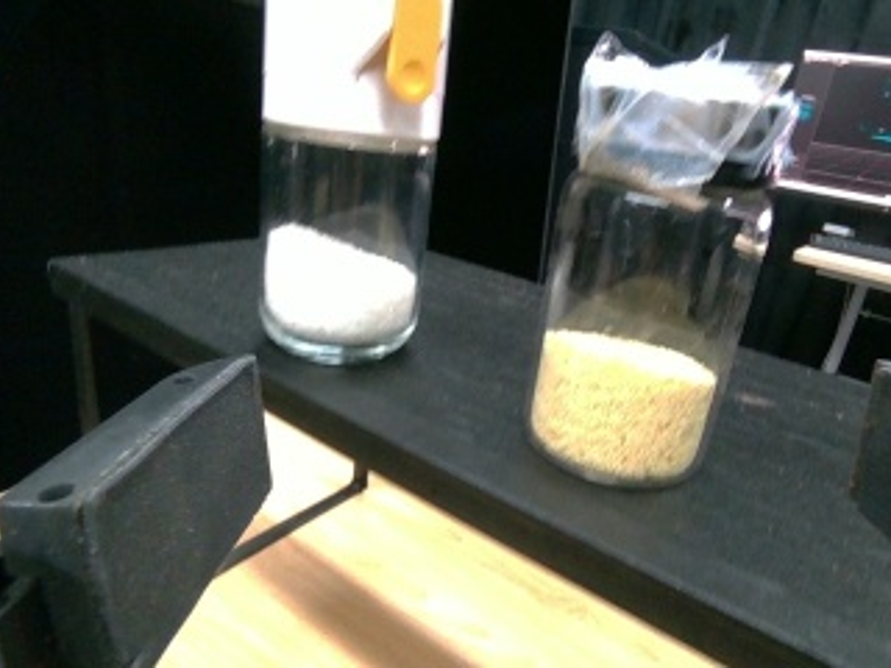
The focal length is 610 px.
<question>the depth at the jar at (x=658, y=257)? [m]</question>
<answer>0.150 m.</answer>
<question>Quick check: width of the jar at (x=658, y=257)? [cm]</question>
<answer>5.4 cm.</answer>
